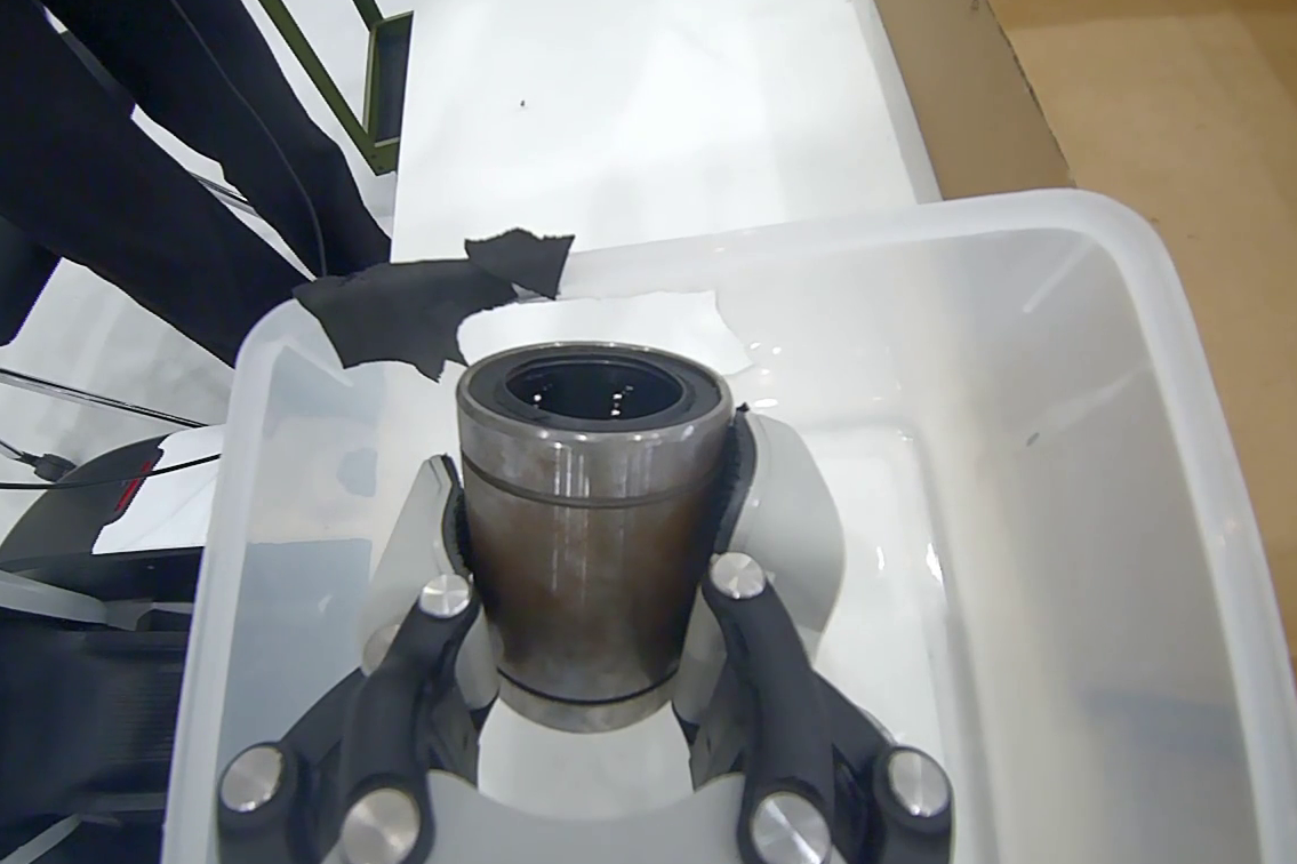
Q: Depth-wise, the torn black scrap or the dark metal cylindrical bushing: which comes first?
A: The dark metal cylindrical bushing sits closer.
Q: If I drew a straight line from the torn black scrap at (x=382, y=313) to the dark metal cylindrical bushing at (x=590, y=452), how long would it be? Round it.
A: The distance is about 7 cm.
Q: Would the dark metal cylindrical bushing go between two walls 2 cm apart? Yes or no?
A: No
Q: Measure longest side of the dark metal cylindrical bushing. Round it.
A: I'd say 8 cm.
